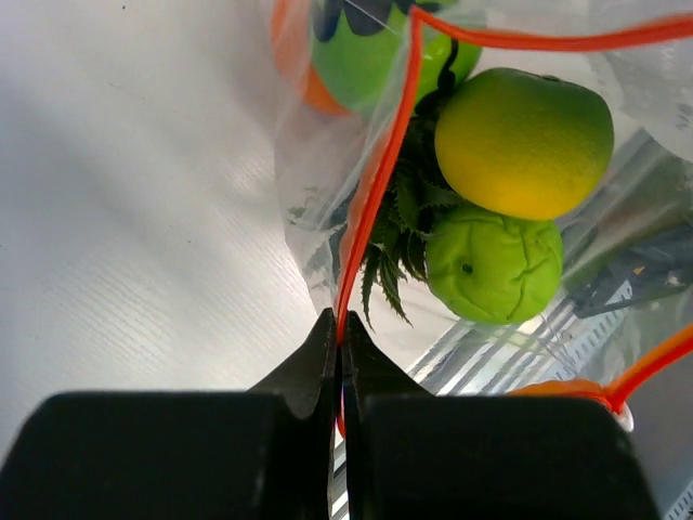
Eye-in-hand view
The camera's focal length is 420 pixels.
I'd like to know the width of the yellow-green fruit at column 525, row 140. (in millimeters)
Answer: 69mm
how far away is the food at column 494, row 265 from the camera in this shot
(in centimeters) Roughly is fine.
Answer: 18cm
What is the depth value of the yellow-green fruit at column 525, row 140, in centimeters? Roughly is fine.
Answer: 16cm
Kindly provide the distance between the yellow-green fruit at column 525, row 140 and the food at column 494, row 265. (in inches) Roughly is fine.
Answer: 2in
